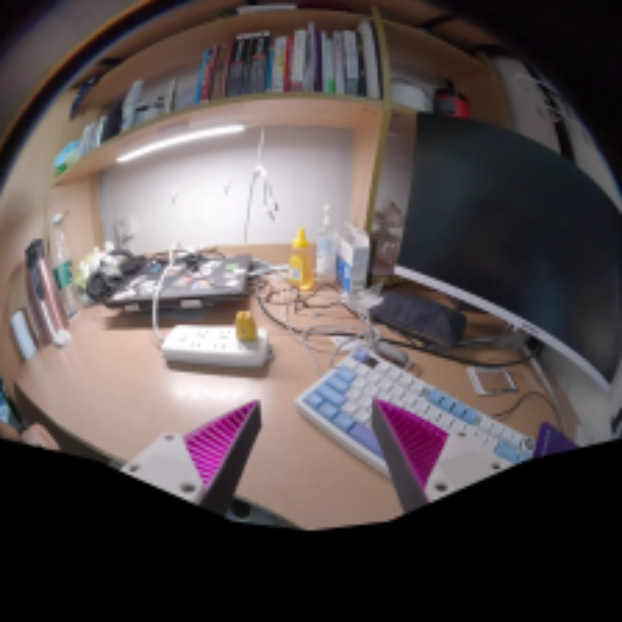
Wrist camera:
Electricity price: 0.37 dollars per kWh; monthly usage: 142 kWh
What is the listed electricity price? The electricity price is 0.37 dollars per kWh.
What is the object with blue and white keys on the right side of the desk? It is a computer keyboard.
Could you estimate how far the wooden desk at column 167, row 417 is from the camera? ~258 mm
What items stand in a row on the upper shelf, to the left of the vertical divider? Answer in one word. Books
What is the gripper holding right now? Nothing, it is empty
